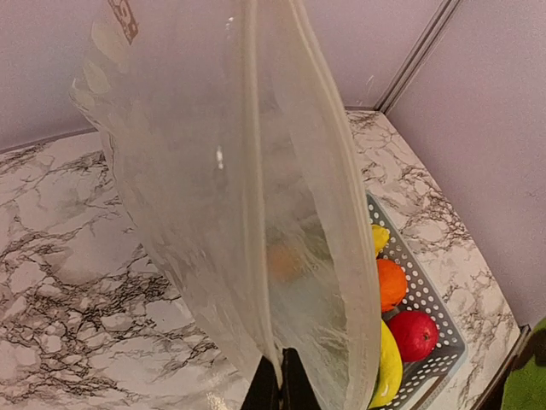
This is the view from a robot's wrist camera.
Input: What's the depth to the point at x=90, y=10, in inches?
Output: 11.0 inches
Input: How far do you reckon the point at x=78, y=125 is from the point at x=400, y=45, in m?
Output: 0.737 meters
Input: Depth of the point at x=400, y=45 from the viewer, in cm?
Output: 59.7 centimeters
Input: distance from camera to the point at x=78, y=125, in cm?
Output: 41.6 centimeters
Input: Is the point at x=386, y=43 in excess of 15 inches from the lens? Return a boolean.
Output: True
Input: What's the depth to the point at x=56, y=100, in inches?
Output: 14.2 inches
